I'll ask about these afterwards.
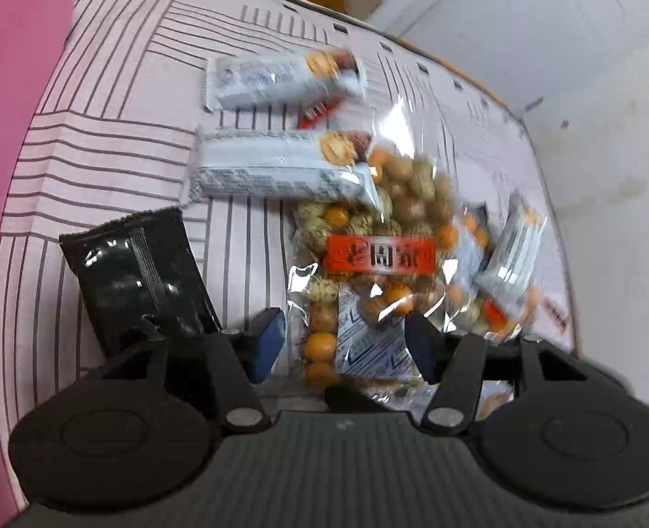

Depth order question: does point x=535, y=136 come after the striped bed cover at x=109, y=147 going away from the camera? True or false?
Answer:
true
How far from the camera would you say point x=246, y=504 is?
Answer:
~4.2 centimeters
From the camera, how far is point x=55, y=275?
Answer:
~12.0 centimeters
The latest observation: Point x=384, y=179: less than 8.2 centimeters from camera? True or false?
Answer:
false
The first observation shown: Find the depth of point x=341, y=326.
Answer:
~15.0 centimeters
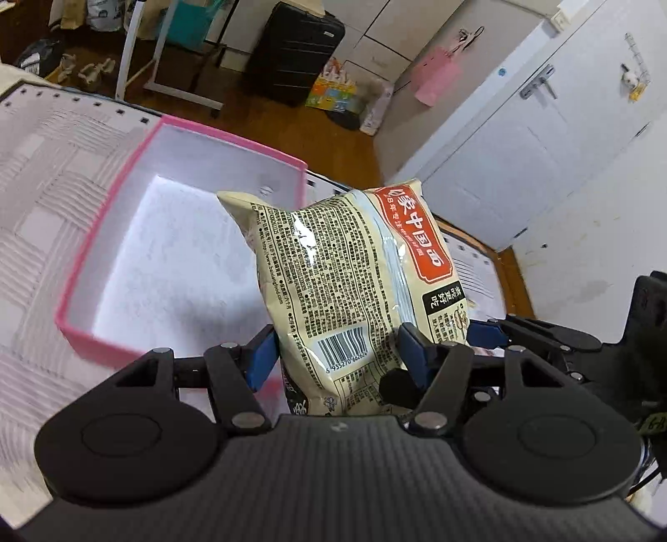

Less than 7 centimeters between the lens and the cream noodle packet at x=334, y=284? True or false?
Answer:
false
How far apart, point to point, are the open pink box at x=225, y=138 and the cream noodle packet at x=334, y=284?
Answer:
~31.0 centimeters
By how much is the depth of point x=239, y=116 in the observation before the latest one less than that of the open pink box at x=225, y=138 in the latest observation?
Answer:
16.5 centimeters
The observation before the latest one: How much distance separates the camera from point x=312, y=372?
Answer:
~14.1 centimeters
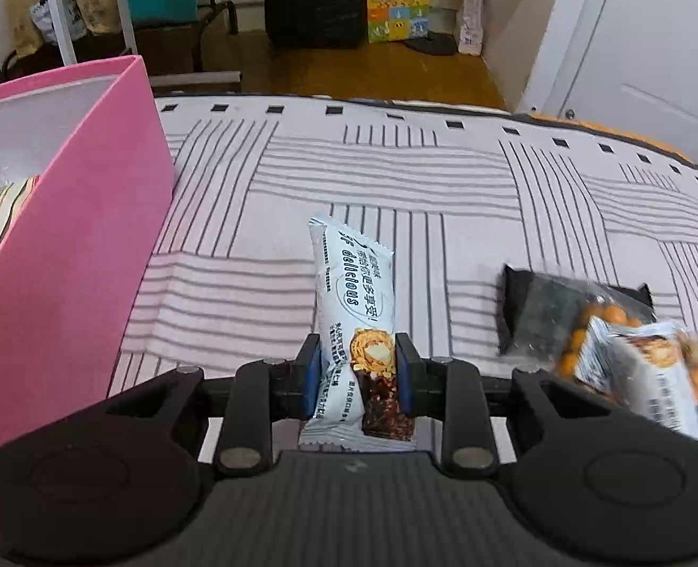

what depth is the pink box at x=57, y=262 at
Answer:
~14.0 centimeters
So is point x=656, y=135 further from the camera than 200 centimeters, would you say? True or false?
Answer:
false
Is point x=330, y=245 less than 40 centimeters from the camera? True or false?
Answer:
true
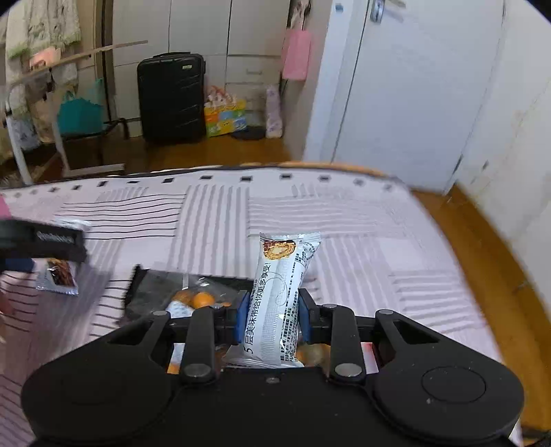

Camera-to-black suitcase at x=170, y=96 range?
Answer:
~114.2 centimeters
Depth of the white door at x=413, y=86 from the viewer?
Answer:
~89.9 centimeters
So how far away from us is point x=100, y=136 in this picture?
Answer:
~108.1 centimeters
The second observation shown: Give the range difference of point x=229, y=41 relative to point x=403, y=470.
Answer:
~123.4 centimeters
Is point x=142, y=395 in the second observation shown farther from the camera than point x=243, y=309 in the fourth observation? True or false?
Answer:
false
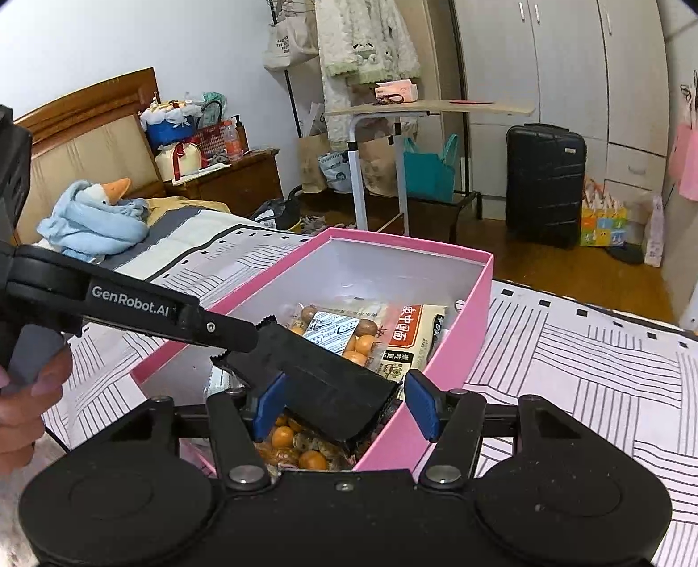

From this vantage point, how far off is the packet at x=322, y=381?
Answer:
~19.3 centimeters
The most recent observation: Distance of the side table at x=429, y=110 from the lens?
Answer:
~76.0 centimeters
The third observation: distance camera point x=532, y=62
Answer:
~96.0 centimeters
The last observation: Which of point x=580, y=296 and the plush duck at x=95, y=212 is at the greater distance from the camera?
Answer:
point x=580, y=296
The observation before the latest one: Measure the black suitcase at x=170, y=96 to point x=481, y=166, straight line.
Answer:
~176.9 centimeters
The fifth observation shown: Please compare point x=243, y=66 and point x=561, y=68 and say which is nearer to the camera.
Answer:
point x=561, y=68
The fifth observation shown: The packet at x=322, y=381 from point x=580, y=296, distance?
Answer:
~121.3 centimeters
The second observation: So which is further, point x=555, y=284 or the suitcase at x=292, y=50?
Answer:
point x=555, y=284
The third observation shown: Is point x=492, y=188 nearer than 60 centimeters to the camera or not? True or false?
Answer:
true
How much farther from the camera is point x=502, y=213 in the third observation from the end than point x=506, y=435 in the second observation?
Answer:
21.8 centimeters
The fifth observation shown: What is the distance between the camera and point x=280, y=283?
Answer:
~35.9 centimeters
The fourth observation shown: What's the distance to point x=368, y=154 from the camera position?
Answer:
~116.1 centimeters
